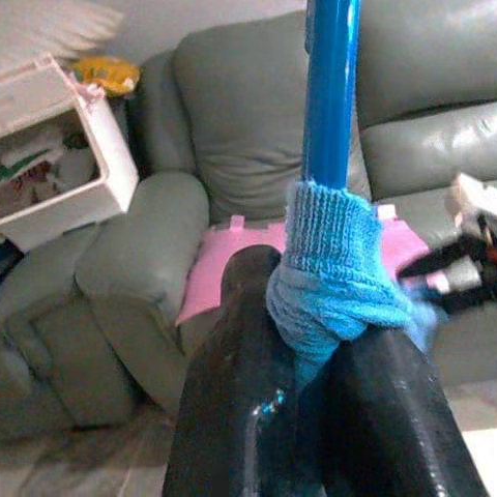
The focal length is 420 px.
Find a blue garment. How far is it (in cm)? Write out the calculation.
Pixel: (331, 289)
Opposite edges: (303, 181), (360, 334)
Apparent size = √((360 − 303)² + (334 − 181)²) = 163 px
Physical size ≈ 2.4 cm
Depth = focal length × physical size / apparent size = 420 × 2.4 / 163 = 6.2 cm
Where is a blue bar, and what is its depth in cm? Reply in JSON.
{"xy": [331, 41], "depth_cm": 6.3}
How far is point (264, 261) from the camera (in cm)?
8.6
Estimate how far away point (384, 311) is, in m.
0.063
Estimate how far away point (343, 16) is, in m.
0.063
